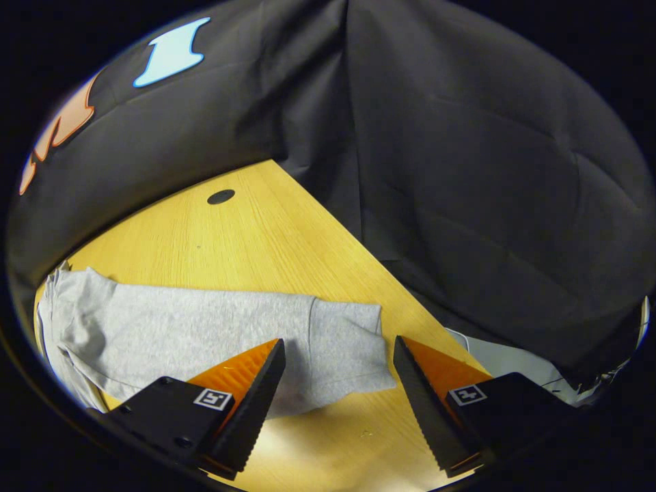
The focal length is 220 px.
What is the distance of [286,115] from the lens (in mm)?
479

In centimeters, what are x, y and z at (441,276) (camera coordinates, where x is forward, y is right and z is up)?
(63.8, 36.8, -11.0)

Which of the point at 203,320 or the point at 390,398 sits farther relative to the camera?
the point at 203,320

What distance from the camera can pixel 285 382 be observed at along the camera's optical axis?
133 millimetres

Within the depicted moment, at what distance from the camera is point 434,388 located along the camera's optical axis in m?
0.07

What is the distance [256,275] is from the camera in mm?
231

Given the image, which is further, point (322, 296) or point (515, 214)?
point (515, 214)

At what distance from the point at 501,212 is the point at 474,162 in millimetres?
142

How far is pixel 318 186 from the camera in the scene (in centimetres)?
67.6

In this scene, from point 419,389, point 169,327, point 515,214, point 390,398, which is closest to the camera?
point 419,389

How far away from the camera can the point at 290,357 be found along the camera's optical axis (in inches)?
5.91

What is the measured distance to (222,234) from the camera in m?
0.29

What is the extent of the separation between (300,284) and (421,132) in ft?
1.62

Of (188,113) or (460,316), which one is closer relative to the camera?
(188,113)

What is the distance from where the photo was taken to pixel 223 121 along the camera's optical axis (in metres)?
0.39

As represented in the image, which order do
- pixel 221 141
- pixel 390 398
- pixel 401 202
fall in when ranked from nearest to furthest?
1. pixel 390 398
2. pixel 221 141
3. pixel 401 202

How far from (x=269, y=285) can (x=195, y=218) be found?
230 mm

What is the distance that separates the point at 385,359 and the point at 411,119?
0.57 m

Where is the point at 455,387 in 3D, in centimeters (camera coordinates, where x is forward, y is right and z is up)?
(6.7, 5.8, -7.4)

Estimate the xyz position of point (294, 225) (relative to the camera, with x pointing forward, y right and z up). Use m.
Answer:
(0.299, -0.046, 0.033)

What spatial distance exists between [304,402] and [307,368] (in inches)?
1.27

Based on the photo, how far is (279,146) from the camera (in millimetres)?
527

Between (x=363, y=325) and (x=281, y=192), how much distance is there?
30.4 cm
